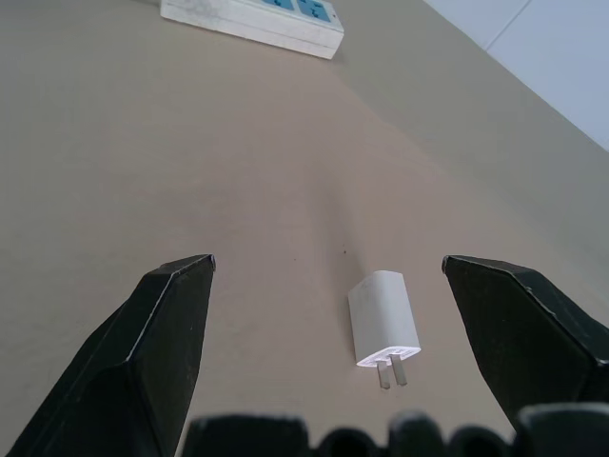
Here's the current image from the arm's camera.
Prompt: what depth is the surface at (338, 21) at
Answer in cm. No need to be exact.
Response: 40

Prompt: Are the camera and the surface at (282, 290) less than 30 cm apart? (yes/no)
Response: Yes.

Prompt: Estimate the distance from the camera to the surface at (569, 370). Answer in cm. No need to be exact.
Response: 6

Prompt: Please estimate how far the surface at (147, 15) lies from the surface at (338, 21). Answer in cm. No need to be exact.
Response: 19

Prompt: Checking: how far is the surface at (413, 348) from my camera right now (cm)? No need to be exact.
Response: 21

